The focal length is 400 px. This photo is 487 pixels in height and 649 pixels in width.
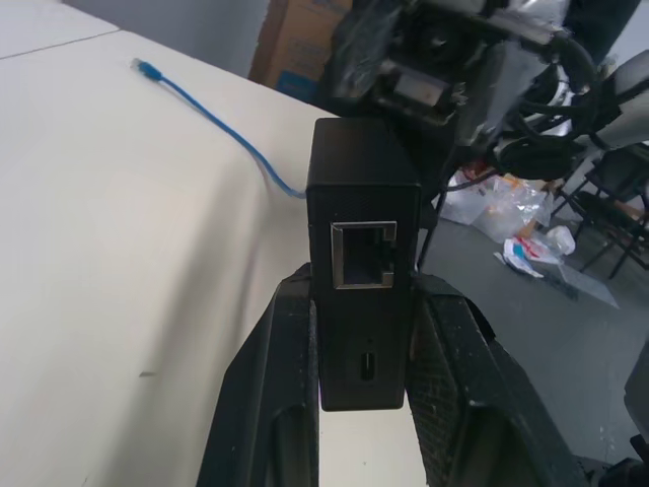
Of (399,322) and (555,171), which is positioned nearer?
(399,322)

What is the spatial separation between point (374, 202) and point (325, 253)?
14 millimetres

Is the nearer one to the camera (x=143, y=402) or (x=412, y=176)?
(x=412, y=176)

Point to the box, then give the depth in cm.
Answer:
[360, 194], 7.6 cm

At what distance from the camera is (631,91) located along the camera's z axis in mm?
239

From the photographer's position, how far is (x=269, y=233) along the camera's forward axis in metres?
0.295

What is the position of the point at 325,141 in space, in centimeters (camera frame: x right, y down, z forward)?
(0.0, -2.6, 10.0)

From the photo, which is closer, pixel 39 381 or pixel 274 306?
pixel 274 306

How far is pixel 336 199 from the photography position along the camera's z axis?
0.252 feet

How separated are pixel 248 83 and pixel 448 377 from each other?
557mm

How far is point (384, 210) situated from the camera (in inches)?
3.03

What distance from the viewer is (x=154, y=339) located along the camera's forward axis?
190 millimetres

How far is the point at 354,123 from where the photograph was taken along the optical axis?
11.3 cm

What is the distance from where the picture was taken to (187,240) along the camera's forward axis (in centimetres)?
25.4

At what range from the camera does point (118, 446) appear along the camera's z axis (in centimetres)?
14.9

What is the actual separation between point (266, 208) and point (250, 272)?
3.19 inches

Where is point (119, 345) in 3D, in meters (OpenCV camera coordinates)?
(-0.094, 0.045, 0.181)

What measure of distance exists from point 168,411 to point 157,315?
0.173 ft
